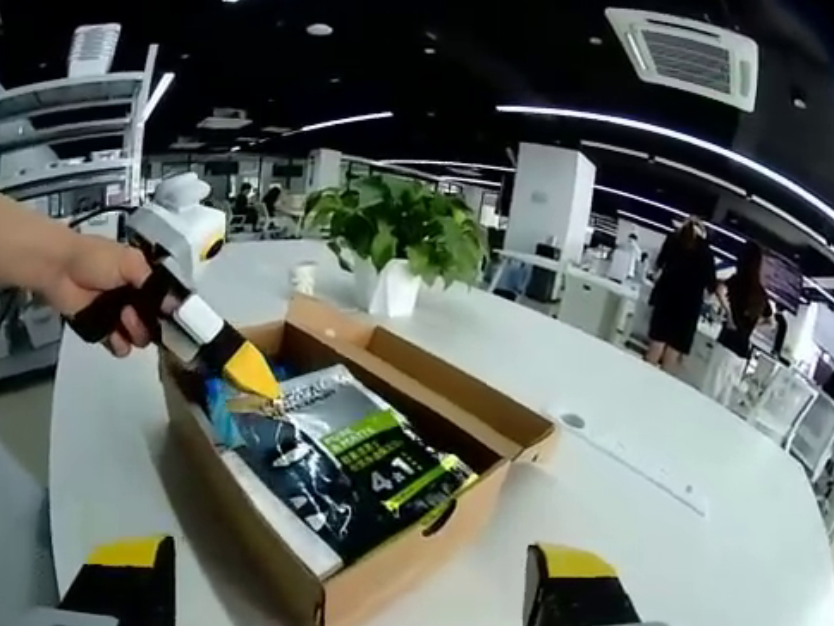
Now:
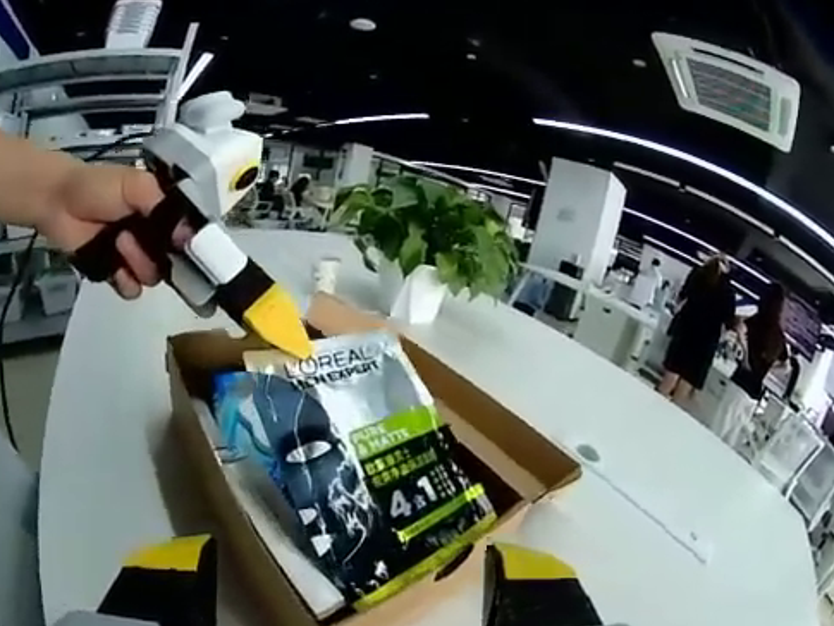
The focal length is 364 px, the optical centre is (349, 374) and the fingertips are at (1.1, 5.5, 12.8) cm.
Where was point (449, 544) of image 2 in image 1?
[437, 505]
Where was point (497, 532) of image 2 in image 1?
[479, 488]
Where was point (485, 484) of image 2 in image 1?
[460, 453]
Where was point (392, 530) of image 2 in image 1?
[379, 502]
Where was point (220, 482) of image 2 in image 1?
[223, 472]
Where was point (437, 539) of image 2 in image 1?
[425, 502]
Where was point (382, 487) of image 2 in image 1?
[360, 471]
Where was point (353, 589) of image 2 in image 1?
[350, 552]
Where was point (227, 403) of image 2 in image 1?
[219, 408]
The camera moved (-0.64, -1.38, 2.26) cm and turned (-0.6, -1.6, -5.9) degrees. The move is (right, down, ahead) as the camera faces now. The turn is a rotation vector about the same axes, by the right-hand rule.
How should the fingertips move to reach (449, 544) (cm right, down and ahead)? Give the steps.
In image 1: (437, 505)
Lens distortion: too large to triangulate
Estimated depth ~ 18.1 cm
Right of the camera ~ 5.6 cm
Down from the camera ~ 9.4 cm
Offset = (right, down, depth) - fingertips = (5.6, 9.4, 18.1) - (1.1, 5.5, 12.8) = (4.5, 3.9, 5.3) cm
Between the fingers? no
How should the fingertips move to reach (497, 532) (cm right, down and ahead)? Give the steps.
In image 1: (479, 488)
Lens distortion: too large to triangulate
Estimated depth ~ 18.4 cm
Right of the camera ~ 8.6 cm
Down from the camera ~ 9.1 cm
Offset = (right, down, depth) - fingertips = (8.6, 9.1, 18.4) - (1.1, 5.5, 12.8) = (7.5, 3.6, 5.6) cm
Between the fingers? no
